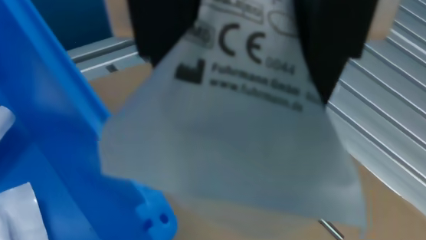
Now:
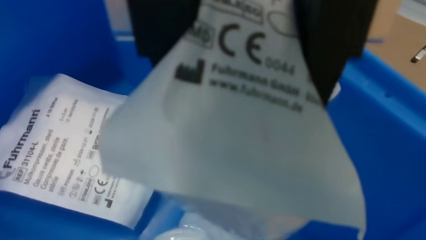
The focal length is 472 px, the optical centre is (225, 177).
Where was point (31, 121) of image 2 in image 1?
out of view
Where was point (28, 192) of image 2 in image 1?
out of view
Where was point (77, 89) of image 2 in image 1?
out of view
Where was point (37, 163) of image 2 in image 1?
out of view
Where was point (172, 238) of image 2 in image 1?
out of view
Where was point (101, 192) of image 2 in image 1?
out of view
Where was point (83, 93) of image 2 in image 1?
out of view
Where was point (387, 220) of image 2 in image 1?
[128, 228]
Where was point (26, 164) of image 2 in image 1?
out of view
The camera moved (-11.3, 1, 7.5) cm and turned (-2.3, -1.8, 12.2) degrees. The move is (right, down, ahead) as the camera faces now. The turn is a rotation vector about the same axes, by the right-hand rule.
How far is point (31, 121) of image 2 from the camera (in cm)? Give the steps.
In image 1: out of view, so can't triangulate
Depth by eye ≈ 23.9 cm
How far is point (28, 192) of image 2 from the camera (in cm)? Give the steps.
In image 1: out of view, so can't triangulate
Depth by eye ≈ 21.9 cm
